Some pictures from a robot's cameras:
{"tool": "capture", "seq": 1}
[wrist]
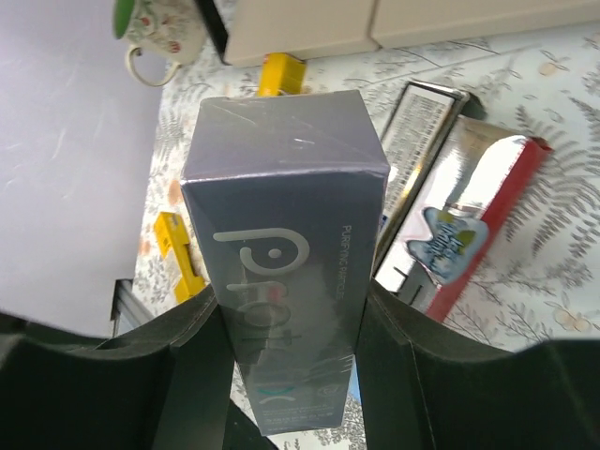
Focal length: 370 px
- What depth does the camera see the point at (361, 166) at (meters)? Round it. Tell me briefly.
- Looks like 0.07 meters.
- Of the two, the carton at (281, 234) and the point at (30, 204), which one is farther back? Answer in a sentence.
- The point at (30, 204) is the farther one.
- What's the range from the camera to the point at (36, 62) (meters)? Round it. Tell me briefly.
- About 0.59 meters.
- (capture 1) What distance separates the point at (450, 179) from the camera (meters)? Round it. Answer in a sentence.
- Its depth is about 0.24 meters.
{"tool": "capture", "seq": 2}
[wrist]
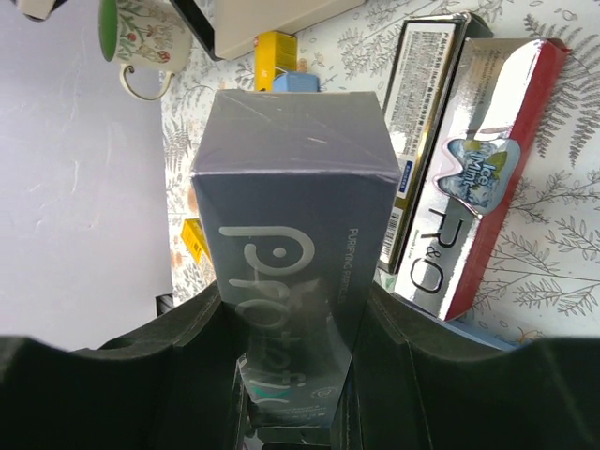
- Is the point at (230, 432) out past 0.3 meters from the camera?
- no
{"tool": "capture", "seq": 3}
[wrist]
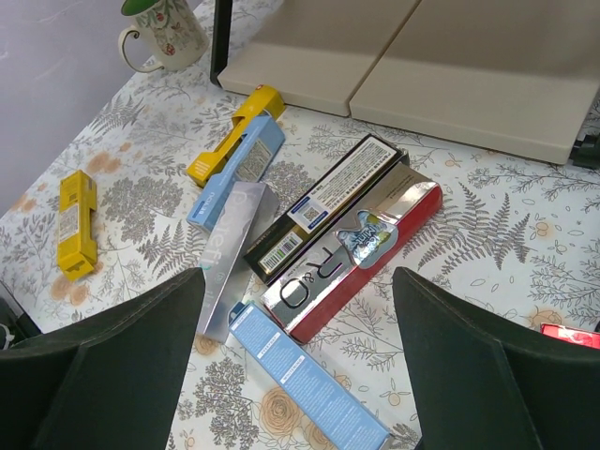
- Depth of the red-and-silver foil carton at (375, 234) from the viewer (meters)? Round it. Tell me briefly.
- Around 0.32 meters.
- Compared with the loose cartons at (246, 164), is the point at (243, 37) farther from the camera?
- yes
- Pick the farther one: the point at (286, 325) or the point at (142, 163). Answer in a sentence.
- The point at (142, 163) is farther.
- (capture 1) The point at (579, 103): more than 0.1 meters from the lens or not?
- yes
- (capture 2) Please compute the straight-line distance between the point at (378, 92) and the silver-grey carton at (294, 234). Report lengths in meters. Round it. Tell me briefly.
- Looks like 0.28 meters.
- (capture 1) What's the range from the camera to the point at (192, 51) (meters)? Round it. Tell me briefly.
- Estimated at 0.58 meters.
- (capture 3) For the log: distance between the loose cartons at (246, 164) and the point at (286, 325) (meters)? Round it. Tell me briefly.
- Best guess: 0.21 meters.
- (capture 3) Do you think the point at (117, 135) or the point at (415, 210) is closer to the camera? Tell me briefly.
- Going with the point at (415, 210).
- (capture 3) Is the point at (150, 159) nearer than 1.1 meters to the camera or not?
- yes
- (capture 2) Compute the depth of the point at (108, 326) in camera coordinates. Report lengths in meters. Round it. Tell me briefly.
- Looks like 0.74 meters.
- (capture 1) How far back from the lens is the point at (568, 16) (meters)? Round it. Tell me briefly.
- About 0.22 meters.
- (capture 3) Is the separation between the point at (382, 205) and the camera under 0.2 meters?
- no
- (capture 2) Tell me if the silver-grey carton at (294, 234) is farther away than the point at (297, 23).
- no
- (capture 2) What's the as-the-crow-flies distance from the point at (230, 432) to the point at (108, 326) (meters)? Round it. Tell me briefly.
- 0.74 meters or so.
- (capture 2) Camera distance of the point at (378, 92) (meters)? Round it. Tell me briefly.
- Roughly 0.33 meters.
